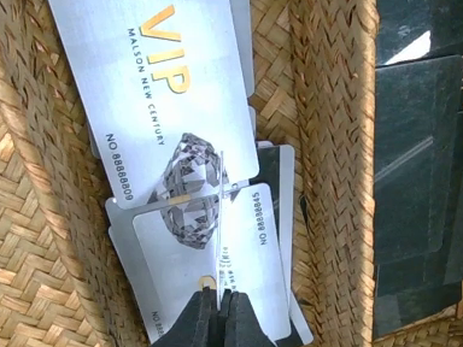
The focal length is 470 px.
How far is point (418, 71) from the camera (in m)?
0.172
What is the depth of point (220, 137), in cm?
17.0
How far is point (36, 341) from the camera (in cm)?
21.3
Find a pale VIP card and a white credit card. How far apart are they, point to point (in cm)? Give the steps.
Pale VIP card: at (176, 234), depth ≈ 18.5 cm
White credit card: at (145, 23), depth ≈ 14.8 cm
Difference across the image ≈ 6.6 cm
Depth difference = 18.5 - 14.8 = 3.7 cm
Distance = sqrt(difference across the image^2 + depth difference^2) = sqrt(6.6^2 + 3.7^2) = 7.6 cm
